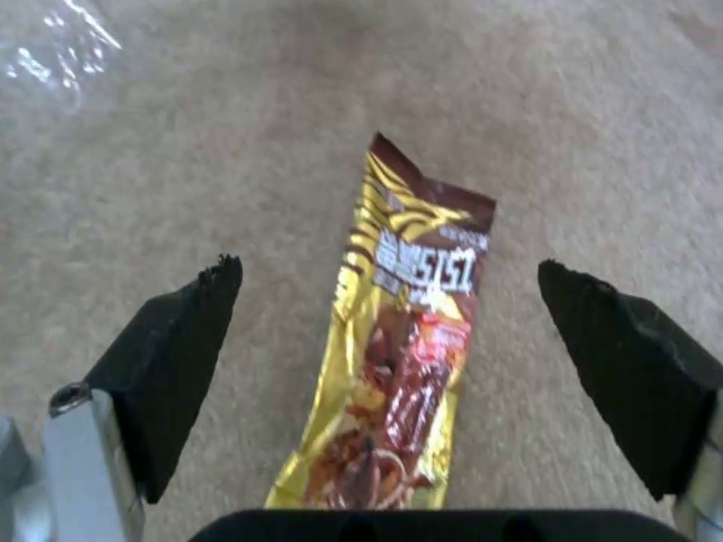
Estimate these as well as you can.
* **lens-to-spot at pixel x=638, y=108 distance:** 13.0 in
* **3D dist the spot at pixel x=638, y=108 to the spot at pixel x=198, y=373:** 15.6 in
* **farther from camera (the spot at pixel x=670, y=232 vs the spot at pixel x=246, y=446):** The spot at pixel x=670, y=232
